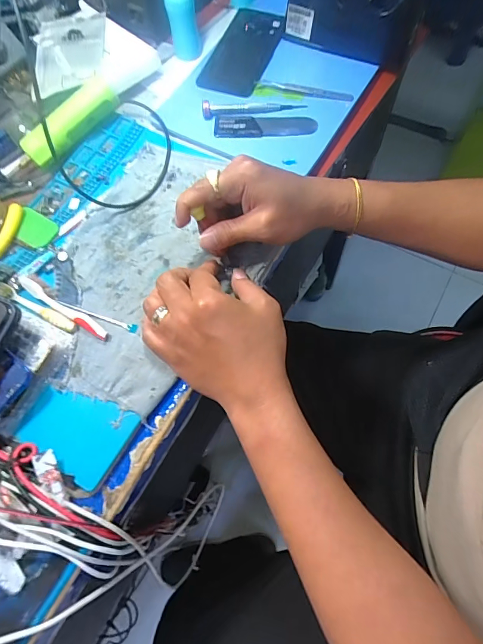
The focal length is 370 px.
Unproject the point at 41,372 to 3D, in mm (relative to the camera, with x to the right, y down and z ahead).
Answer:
(-180, 46, 336)

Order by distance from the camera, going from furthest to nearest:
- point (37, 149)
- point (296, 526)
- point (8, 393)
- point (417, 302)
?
point (417, 302) → point (37, 149) → point (8, 393) → point (296, 526)

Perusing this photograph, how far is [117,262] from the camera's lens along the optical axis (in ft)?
1.26

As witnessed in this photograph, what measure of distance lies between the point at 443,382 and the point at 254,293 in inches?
10.36

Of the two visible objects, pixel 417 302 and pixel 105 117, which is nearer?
pixel 105 117

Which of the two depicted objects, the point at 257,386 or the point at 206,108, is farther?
the point at 206,108

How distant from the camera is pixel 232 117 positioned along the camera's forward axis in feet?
1.46

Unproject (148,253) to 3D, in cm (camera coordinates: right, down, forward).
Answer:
(-9.6, -7.1, 38.5)

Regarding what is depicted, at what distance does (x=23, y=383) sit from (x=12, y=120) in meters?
0.32

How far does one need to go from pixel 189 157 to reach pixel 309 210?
174 mm

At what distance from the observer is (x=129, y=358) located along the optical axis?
1.114ft

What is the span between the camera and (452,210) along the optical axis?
1.193ft

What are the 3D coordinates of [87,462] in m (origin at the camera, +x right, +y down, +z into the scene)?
(-0.128, 0.117, 0.311)

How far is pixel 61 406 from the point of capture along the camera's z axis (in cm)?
32.8

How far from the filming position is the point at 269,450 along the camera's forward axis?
0.28m

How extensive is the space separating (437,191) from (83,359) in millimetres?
378

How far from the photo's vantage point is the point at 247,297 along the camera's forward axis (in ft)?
1.09

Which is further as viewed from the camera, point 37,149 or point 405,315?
point 405,315

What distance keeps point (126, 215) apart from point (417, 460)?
429 millimetres

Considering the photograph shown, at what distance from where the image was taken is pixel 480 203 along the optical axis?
36.2 cm

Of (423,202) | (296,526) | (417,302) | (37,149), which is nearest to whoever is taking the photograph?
(296,526)

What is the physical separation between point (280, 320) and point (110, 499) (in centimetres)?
20.4

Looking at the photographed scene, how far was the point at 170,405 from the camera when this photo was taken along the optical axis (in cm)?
33.3
